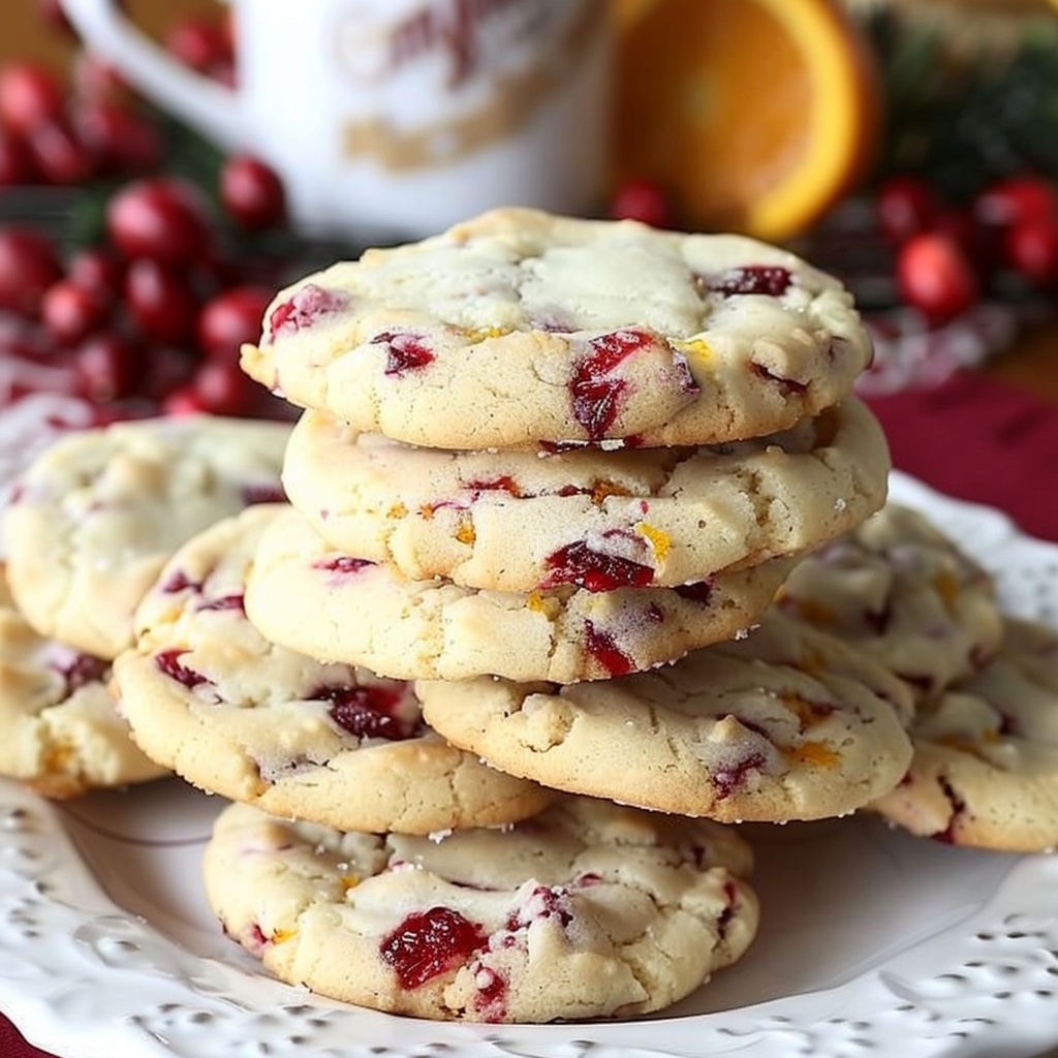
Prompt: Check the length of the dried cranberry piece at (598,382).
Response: Around 1 centimeter

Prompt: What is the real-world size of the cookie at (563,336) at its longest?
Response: Around 7 centimeters

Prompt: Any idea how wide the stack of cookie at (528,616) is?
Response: Around 8 centimeters

